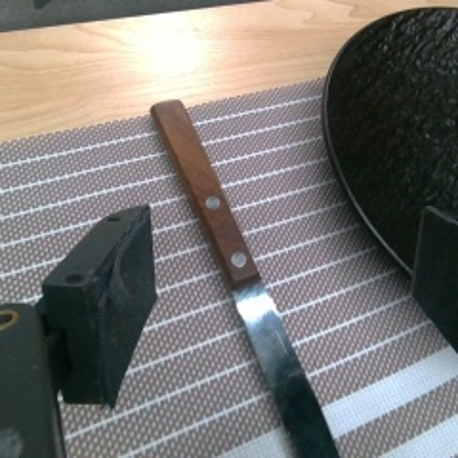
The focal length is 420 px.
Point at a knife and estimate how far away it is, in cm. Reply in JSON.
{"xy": [289, 384], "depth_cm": 14.9}
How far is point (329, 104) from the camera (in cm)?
19.1
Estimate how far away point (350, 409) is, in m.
0.15
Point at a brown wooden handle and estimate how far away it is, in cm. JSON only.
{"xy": [170, 117], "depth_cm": 19.3}
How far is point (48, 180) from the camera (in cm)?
17.9
